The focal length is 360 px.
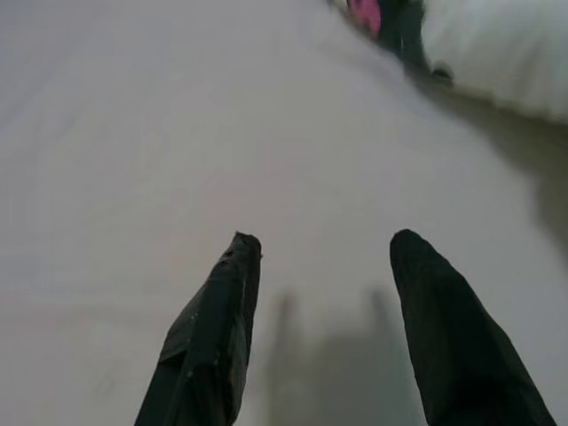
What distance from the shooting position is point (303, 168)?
25.0cm

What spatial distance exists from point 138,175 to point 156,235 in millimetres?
65

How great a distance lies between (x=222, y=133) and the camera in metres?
0.289

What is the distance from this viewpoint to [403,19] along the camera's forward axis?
26.1 centimetres

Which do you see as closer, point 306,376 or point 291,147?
point 306,376

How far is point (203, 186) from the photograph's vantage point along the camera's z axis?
0.265m

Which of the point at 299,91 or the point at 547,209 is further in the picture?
the point at 299,91

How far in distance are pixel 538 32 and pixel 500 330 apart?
189 millimetres

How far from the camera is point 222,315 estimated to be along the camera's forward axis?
0.069 meters

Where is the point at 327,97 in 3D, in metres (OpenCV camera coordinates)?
(0.032, -0.090, 0.279)

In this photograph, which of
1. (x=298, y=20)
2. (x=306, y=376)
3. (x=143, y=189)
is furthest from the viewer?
(x=298, y=20)

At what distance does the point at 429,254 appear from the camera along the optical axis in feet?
0.298

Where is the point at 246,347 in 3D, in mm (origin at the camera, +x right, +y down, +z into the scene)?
(-9, 30, 82)

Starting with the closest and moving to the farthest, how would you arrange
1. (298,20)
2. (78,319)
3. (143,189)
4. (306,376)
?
(306,376), (78,319), (143,189), (298,20)

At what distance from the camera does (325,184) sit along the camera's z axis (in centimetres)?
23.8

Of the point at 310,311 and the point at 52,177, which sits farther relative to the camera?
the point at 52,177

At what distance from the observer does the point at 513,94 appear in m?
0.210

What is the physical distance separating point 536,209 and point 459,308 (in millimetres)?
163

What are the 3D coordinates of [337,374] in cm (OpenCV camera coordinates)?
(2.6, 7.8, 17.9)

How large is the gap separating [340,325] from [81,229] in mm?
208

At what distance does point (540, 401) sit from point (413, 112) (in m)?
0.217

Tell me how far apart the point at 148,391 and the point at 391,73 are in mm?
269

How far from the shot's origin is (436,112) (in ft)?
0.798
